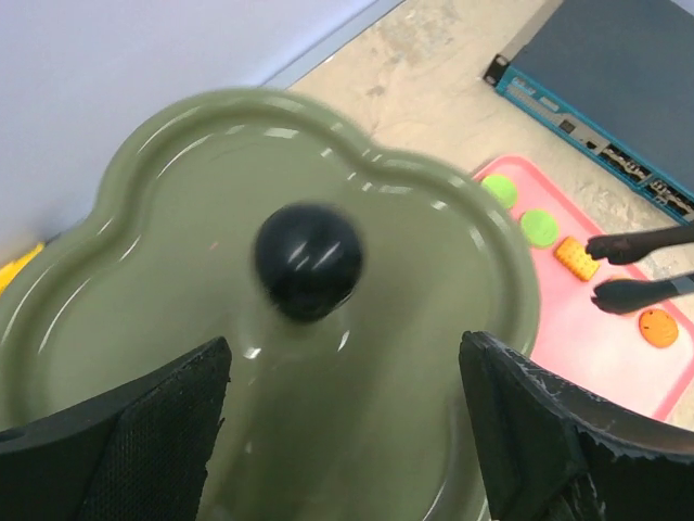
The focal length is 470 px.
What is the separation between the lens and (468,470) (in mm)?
168

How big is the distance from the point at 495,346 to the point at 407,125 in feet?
1.449

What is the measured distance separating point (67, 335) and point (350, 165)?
12.7 cm

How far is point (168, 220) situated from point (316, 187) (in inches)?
2.40

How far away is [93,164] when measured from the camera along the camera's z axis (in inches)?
16.87

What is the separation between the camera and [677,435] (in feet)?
0.213

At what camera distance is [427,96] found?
0.549 meters

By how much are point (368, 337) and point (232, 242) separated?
0.215 ft

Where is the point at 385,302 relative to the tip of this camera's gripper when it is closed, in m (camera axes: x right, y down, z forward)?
(0.014, -0.009, 0.041)

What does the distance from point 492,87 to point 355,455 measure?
0.524 m

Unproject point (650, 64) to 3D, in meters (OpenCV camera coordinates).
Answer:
(0.386, -0.249, 0.566)

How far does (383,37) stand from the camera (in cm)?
57.4

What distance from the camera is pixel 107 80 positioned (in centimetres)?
38.3

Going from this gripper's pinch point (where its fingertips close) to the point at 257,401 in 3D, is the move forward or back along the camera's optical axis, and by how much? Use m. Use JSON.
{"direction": "forward", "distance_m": 0.022}

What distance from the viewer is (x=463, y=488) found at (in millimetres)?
165

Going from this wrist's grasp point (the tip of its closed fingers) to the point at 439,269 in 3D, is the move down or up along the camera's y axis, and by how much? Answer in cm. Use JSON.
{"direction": "up", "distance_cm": 2.2}

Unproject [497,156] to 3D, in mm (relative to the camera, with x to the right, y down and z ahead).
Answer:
(175, -120, 531)

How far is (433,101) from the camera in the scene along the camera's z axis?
1.797ft

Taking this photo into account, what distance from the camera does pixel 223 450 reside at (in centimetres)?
16.2

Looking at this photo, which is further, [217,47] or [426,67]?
[426,67]

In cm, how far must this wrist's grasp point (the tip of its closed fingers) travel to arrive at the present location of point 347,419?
4.0

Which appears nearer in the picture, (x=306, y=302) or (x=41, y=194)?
(x=306, y=302)

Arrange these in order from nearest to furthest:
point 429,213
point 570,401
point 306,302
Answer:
point 570,401, point 306,302, point 429,213

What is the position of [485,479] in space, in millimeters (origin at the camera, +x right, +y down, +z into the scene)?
(37, 58, 121)

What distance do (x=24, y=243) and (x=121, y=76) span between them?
171 mm

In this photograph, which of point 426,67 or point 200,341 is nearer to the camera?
point 200,341

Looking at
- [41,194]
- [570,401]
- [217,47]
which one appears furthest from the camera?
[217,47]
